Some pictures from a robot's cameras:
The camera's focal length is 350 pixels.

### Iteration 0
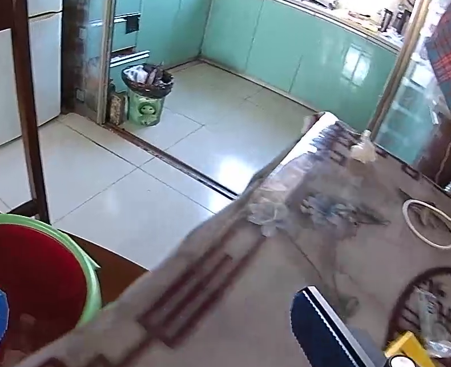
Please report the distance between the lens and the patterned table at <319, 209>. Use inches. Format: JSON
{"answer_in": 18.5}
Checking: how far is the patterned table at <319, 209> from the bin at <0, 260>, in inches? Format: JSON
{"answer_in": 18.2}
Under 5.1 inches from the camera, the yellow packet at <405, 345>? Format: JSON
{"answer": false}

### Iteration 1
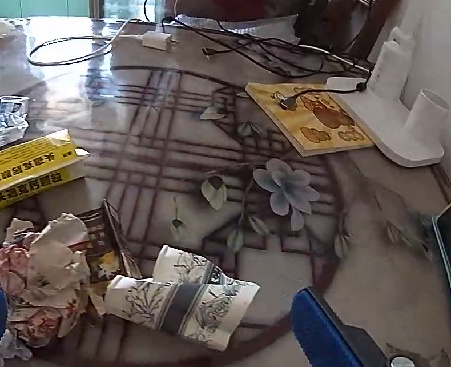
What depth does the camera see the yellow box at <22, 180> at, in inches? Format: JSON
{"answer_in": 9.5}
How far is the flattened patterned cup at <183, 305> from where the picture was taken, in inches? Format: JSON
{"answer_in": 7.8}
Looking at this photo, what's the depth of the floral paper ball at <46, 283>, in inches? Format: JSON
{"answer_in": 7.3}
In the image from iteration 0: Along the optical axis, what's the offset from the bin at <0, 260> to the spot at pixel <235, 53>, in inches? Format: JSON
{"answer_in": 90.9}
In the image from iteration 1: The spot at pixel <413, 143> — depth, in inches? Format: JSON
{"answer_in": 18.0}
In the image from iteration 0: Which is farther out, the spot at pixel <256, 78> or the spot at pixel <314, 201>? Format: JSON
{"answer": "spot at pixel <256, 78>"}
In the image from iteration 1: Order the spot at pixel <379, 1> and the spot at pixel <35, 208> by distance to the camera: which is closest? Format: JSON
{"answer": "spot at pixel <35, 208>"}
